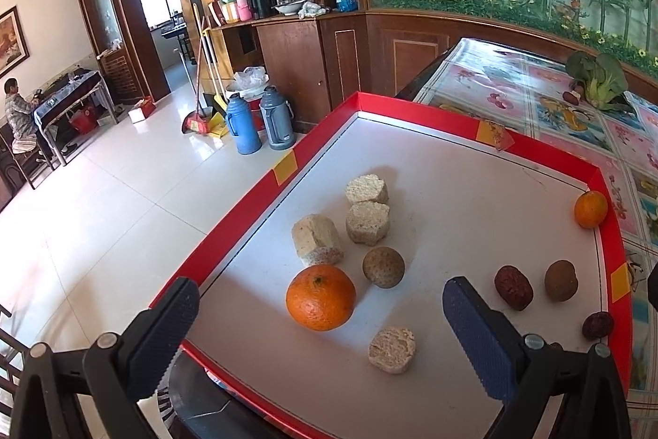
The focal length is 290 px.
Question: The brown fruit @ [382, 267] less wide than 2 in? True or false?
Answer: true

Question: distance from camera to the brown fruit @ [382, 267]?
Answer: Roughly 14.2 cm.

